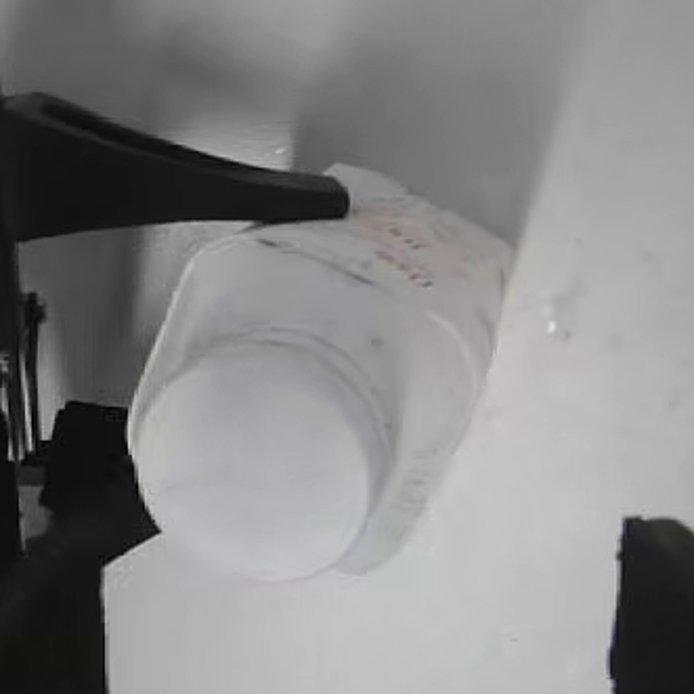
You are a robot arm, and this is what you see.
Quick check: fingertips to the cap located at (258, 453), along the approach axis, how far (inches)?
1.7
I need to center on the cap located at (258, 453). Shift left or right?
left
